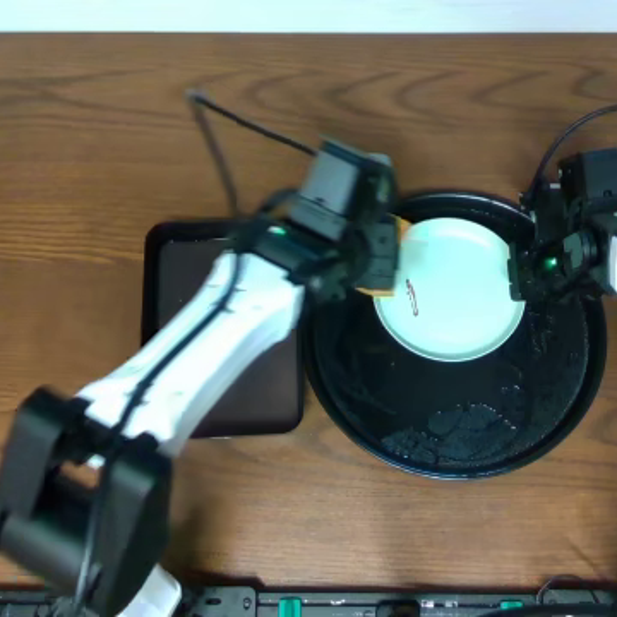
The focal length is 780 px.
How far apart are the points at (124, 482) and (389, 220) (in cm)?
39.5
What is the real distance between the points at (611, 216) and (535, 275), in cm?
16.7
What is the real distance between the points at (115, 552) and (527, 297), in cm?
54.9
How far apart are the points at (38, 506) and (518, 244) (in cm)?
56.6
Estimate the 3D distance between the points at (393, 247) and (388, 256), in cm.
1.0
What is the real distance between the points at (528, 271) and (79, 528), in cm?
55.4
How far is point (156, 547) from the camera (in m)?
0.489
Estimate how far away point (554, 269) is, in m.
0.818
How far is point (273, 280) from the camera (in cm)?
55.8
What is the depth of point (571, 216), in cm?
77.8
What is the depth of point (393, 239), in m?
0.739
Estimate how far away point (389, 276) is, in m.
0.745
